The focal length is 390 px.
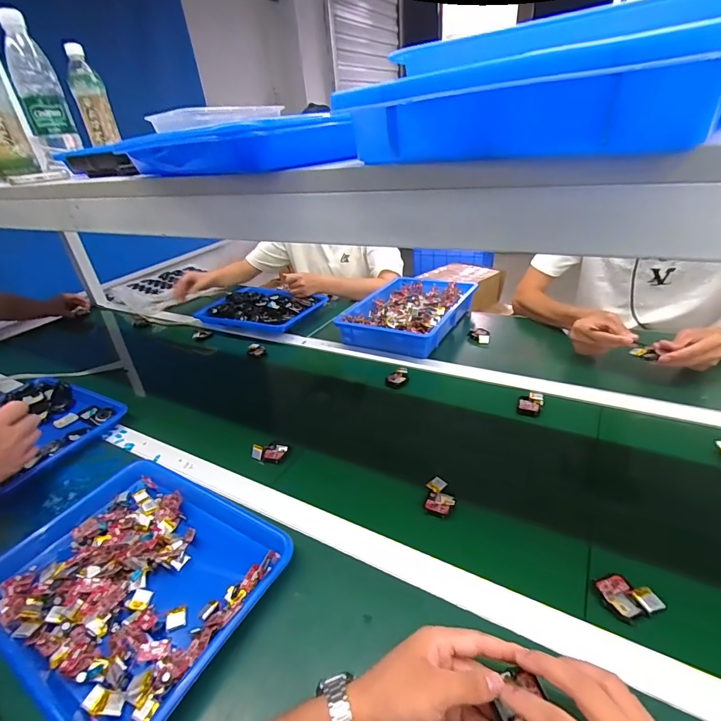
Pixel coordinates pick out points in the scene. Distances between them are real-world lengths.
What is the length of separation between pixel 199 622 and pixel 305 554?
0.127 metres

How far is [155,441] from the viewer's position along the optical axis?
2.202ft

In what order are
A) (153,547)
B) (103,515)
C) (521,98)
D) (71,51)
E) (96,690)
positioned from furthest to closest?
(71,51) > (103,515) > (153,547) > (96,690) > (521,98)

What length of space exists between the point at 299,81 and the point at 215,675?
110.25 inches

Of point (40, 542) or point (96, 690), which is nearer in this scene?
point (96, 690)

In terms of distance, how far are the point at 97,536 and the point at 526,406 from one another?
26.21 inches

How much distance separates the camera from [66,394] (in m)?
0.791

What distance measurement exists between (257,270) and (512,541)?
3.513 ft

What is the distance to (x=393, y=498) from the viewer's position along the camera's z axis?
768 millimetres

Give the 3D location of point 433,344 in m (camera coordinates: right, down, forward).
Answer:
(0.154, -0.032, 0.844)

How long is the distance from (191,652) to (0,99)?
2.623ft

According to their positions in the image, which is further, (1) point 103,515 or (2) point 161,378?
(2) point 161,378

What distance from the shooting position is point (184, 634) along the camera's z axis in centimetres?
39.6

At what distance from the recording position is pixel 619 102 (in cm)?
25.1

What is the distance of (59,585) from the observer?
0.440 metres

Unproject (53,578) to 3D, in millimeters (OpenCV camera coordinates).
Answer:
(-366, 261, 452)

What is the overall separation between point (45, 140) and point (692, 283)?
4.104 ft

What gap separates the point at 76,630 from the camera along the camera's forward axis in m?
0.403

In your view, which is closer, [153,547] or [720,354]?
[153,547]

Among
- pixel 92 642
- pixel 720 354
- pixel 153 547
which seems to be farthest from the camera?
pixel 720 354

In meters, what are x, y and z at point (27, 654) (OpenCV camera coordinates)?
(-0.342, 0.301, 0.385)

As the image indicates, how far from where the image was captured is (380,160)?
0.280m

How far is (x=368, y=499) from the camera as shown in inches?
29.69
